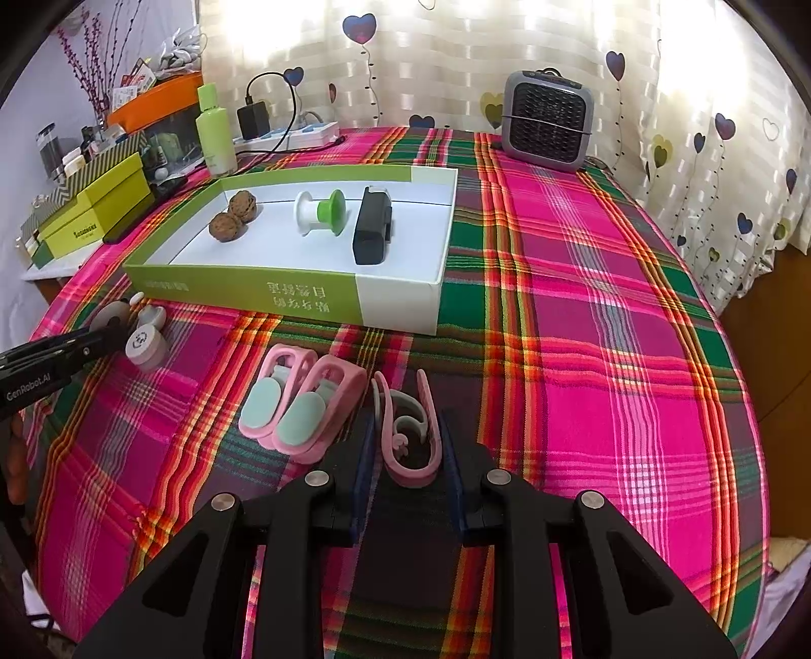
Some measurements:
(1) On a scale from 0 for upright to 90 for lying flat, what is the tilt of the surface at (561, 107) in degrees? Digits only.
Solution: 2
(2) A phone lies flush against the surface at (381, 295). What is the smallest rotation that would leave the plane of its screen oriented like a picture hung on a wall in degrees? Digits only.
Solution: 1
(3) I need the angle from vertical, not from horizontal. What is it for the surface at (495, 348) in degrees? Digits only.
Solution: 90
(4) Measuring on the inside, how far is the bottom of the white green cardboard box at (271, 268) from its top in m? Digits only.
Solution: 0.03
